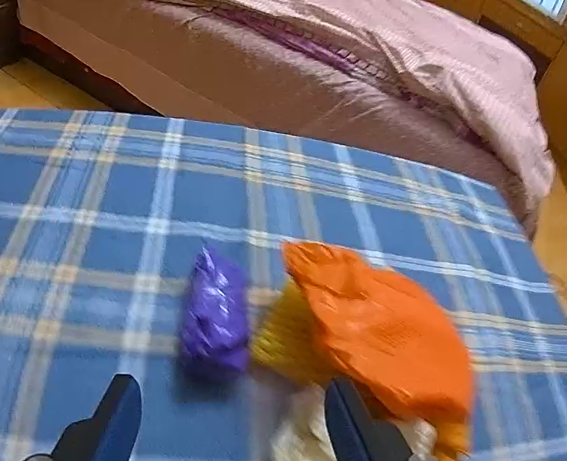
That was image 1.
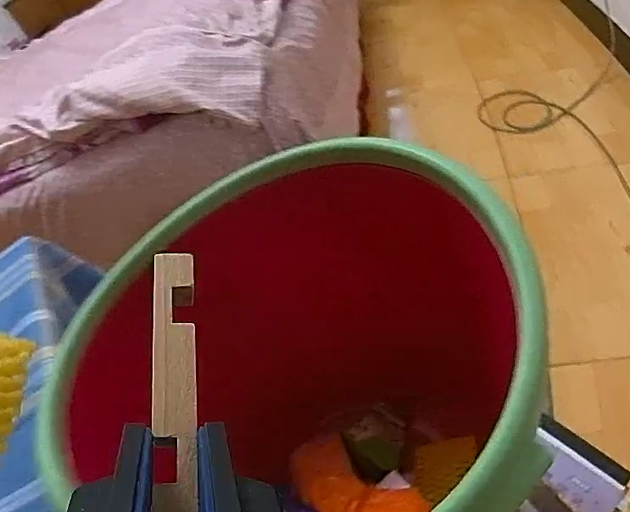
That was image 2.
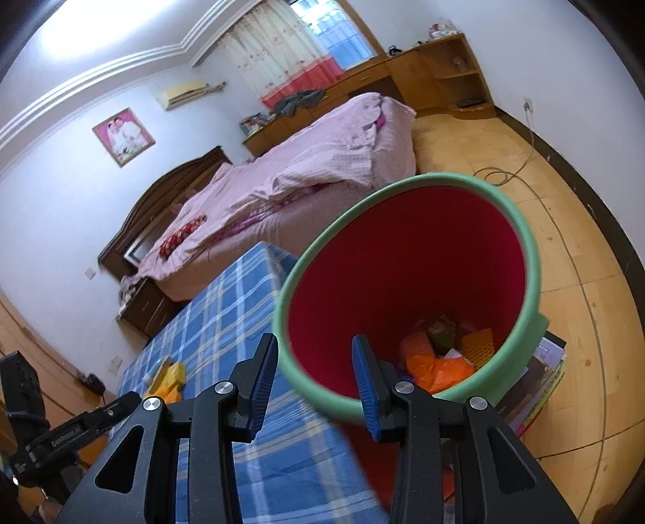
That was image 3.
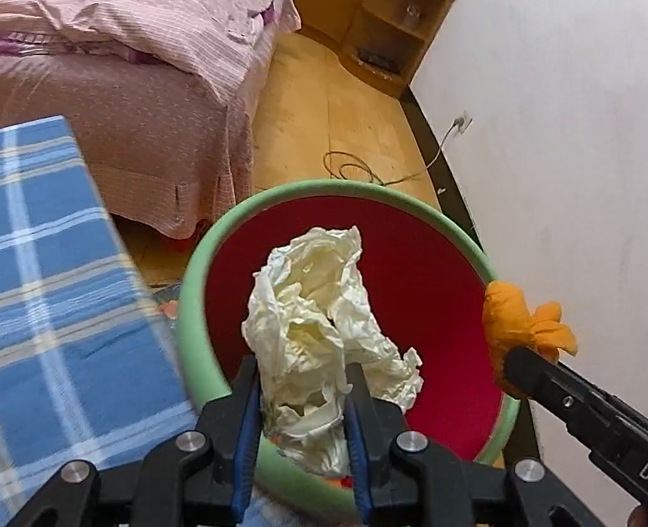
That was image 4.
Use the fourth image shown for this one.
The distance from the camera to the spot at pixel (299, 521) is sixteen centimetres.
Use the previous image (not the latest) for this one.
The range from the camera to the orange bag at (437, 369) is twenty-nine centimetres.
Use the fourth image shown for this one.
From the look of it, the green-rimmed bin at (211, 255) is twenty-two centimetres from the camera.
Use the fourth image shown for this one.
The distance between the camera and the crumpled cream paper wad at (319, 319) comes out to eleven centimetres.
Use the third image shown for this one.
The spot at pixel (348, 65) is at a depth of two hundred thirty-eight centimetres.
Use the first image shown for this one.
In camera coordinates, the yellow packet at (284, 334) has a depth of twenty-one centimetres.
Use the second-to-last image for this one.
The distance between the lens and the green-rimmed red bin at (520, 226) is fourteen centimetres.
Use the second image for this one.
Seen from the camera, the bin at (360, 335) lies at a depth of thirty-eight centimetres.
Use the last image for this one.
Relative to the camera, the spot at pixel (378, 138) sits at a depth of one hundred seventy-eight centimetres.
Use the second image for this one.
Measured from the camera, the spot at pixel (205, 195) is thirty-two centimetres away.
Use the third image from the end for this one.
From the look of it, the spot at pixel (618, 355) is seventy-six centimetres from the camera.
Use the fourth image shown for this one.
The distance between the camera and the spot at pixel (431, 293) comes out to thirty-four centimetres.
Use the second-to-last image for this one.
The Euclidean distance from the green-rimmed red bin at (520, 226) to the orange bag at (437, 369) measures twenty-two centimetres.
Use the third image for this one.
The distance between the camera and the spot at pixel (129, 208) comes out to one hundred eighty-eight centimetres.
